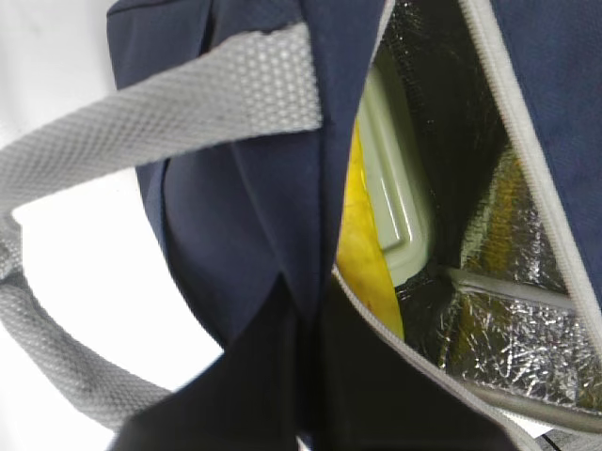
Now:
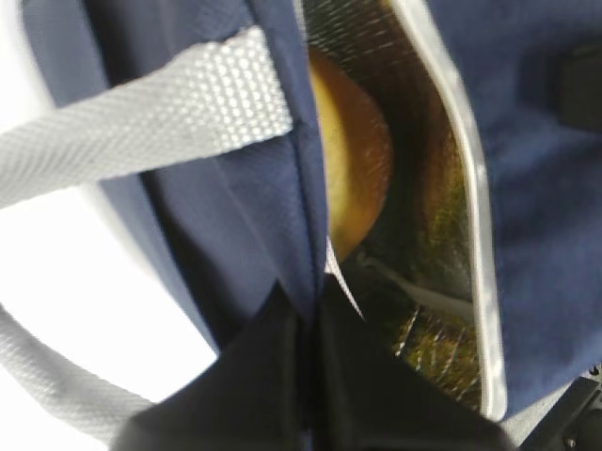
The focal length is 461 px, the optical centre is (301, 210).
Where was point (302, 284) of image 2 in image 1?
moved
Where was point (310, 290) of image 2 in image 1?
moved
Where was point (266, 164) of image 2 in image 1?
moved
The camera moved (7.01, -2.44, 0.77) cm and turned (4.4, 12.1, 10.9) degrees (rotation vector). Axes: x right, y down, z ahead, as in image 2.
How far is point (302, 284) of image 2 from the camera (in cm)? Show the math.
Match in image 1: it moved, so can't triangulate
Estimated depth ~ 10.1 cm
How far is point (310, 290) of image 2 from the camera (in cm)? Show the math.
Match in image 1: it moved, so can't triangulate
Estimated depth ~ 10.1 cm
